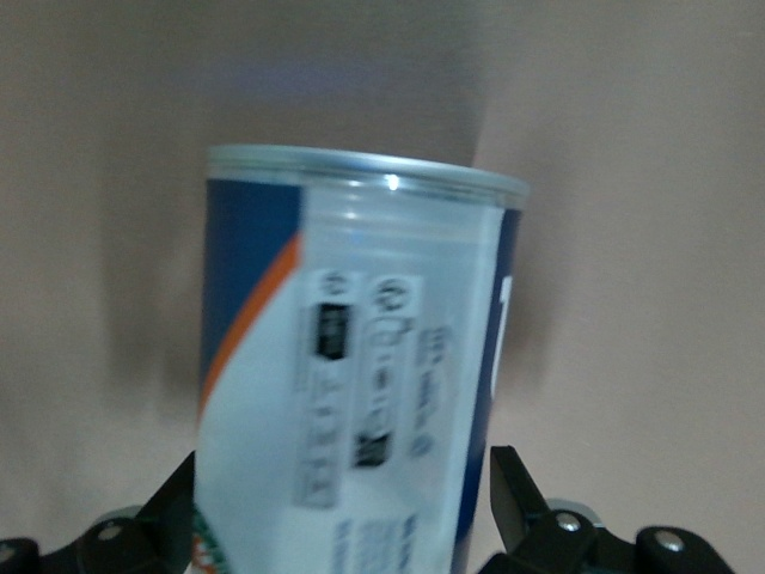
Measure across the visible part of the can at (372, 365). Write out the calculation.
True size ≈ 7.2 cm
Endpoints: (201, 358), (495, 371)
Apparent size = sqrt((495 - 201)^2 + (371 - 358)^2) = 294 px
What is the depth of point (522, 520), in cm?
11.5
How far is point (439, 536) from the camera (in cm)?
11.1
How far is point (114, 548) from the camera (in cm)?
9.8
